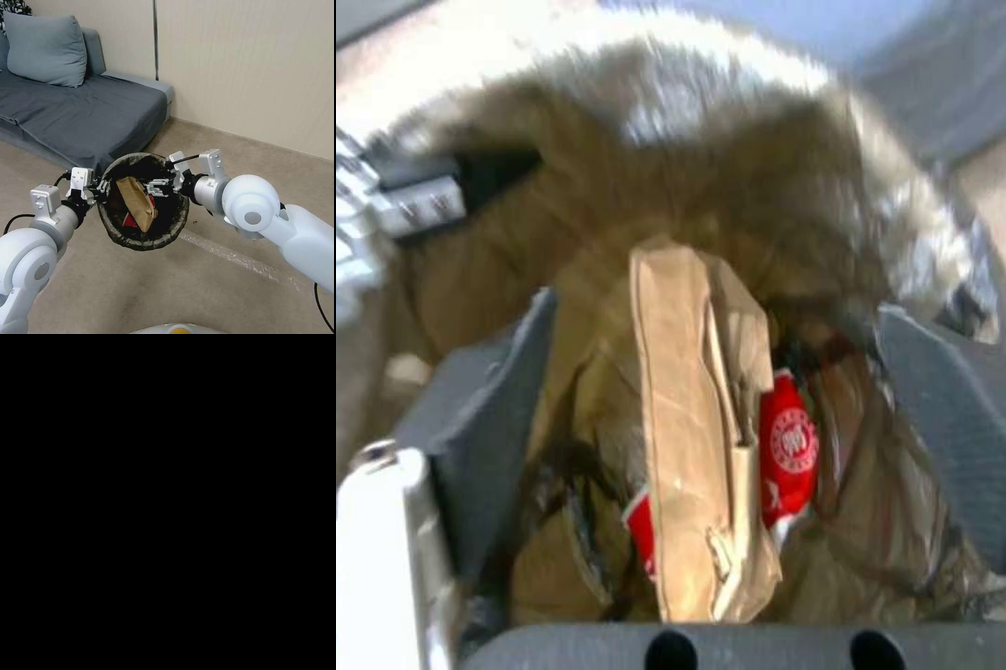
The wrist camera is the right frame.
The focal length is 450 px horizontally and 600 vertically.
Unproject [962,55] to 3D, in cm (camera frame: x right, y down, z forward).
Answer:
(33.5, -24.1, 51.1)

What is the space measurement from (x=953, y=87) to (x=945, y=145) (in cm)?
5.9

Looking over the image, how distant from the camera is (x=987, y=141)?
0.59m

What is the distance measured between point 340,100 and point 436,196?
1529 mm

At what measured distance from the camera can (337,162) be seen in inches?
6.45

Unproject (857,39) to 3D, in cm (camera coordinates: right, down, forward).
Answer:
(20.6, -24.4, 49.6)

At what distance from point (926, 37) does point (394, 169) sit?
1.755 feet

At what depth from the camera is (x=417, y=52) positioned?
1403 mm

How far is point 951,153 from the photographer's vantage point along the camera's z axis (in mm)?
582

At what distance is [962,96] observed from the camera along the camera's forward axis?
0.54m

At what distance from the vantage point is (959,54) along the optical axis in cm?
50.8

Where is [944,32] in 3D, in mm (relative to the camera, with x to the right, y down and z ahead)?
(303, -251, 493)

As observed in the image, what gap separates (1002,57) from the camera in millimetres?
530

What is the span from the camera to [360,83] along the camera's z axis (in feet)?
4.55

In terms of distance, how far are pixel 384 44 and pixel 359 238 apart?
1663mm

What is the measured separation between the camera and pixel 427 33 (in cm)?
145.6
